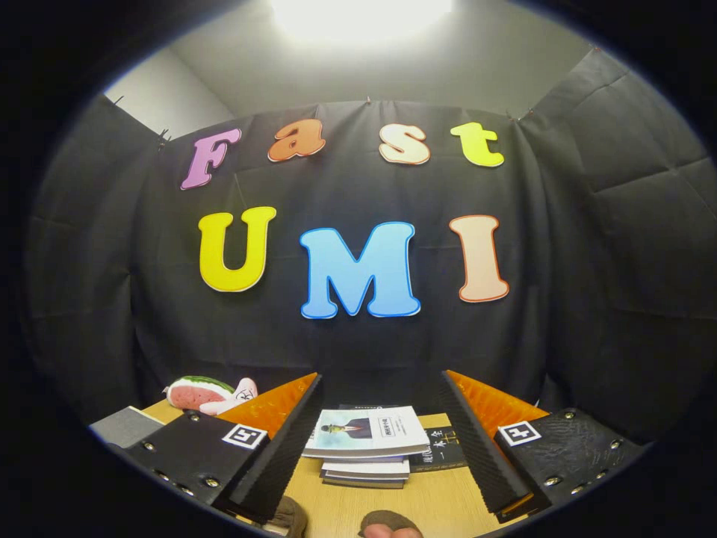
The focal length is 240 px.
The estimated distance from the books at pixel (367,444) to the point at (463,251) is 653 millimeters.
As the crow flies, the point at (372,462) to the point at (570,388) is 682 millimeters.
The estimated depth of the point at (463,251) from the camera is 710 millimeters.
